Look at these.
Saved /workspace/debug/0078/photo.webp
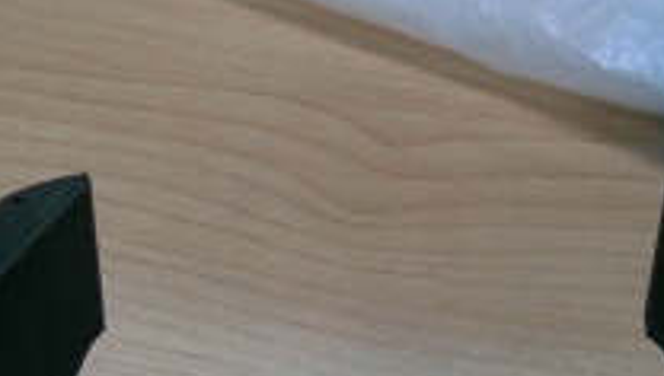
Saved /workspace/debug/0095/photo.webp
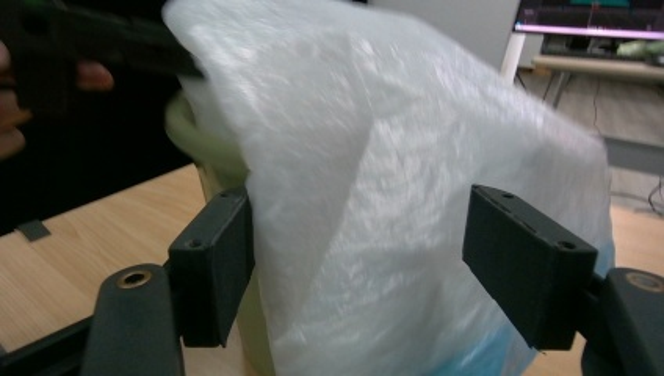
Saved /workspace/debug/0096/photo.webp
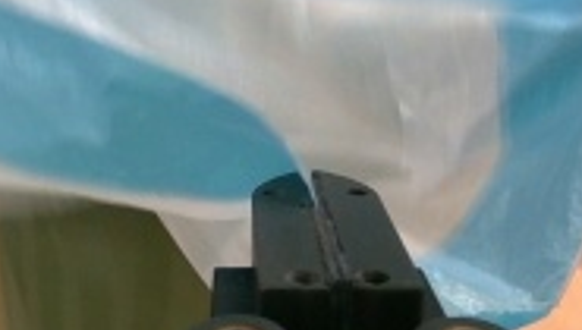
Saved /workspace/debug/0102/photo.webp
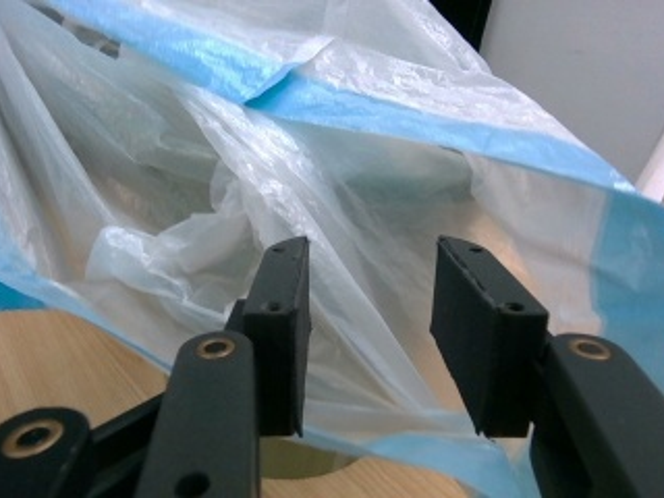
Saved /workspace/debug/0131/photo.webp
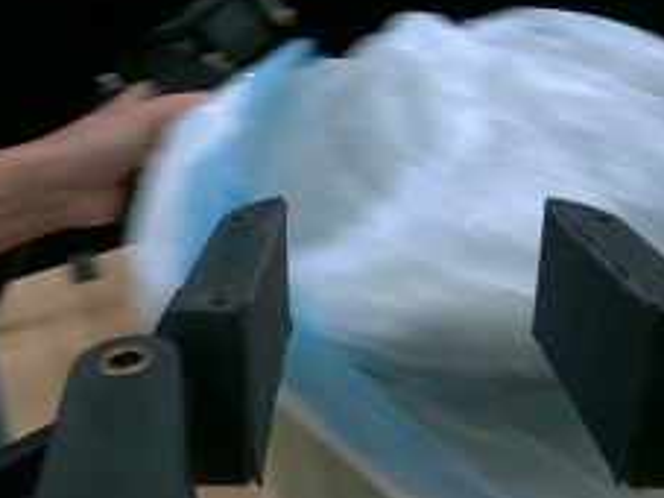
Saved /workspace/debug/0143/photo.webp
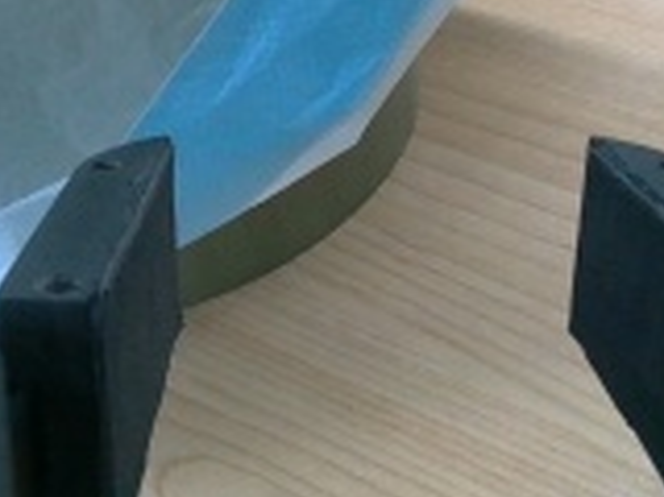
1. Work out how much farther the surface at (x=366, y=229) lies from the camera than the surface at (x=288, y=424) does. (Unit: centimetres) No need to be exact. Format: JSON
{"answer_cm": 4}
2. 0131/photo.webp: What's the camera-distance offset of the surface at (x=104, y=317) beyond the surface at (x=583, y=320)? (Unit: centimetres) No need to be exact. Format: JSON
{"answer_cm": 39}
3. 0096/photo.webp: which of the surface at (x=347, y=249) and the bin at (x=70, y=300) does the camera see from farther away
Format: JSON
{"answer": "bin at (x=70, y=300)"}
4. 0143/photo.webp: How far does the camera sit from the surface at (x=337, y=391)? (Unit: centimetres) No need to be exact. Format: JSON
{"answer_cm": 19}
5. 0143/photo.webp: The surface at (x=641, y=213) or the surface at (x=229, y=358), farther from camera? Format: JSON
{"answer": "surface at (x=229, y=358)"}
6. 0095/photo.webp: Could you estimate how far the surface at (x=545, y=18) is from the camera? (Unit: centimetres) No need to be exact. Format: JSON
{"answer_cm": 153}
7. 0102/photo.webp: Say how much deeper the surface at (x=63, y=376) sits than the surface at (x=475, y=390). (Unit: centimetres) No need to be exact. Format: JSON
{"answer_cm": 23}
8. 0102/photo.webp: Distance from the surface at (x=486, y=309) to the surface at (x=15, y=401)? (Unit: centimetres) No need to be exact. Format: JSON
{"answer_cm": 32}
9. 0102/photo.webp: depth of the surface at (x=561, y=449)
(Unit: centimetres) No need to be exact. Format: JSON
{"answer_cm": 6}
